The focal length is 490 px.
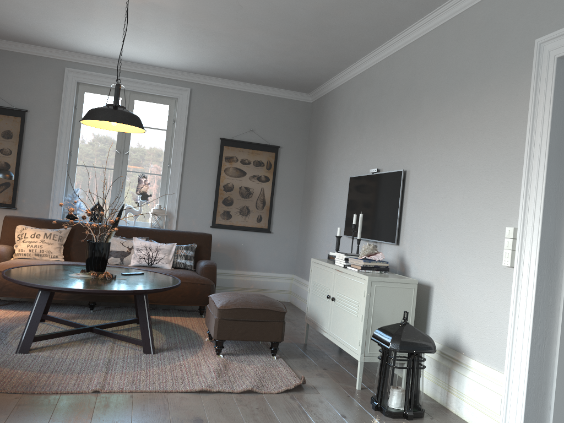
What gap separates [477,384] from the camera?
2.83 metres

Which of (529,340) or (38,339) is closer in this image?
(529,340)

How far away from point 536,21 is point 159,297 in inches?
148

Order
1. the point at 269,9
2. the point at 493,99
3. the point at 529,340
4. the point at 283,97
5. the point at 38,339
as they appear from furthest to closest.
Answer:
the point at 283,97, the point at 269,9, the point at 38,339, the point at 493,99, the point at 529,340

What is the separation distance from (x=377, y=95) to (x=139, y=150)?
2977 mm

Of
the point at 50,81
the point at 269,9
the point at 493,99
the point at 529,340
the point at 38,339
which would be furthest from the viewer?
the point at 50,81

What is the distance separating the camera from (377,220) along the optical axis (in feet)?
14.0

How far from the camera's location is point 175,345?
383 centimetres

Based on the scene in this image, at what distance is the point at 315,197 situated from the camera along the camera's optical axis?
235 inches

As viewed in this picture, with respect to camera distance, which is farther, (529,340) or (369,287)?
(369,287)

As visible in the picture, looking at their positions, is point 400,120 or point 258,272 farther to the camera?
point 258,272

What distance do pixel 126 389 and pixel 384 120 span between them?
9.98 feet

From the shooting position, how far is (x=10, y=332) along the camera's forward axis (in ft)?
12.0

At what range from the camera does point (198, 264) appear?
5.24 meters

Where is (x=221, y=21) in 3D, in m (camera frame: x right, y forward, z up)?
(-0.53, 4.26, 1.63)

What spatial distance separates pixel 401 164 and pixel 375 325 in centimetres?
143

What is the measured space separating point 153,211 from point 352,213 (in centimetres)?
243

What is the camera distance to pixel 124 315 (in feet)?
15.1

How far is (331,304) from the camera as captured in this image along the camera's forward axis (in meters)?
3.81

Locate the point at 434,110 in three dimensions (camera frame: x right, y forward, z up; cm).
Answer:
(114, 364, 73)

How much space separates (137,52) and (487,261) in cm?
426

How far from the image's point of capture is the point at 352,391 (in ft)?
10.5

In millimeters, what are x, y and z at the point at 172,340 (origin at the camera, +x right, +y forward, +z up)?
(-889, 3951, -1066)
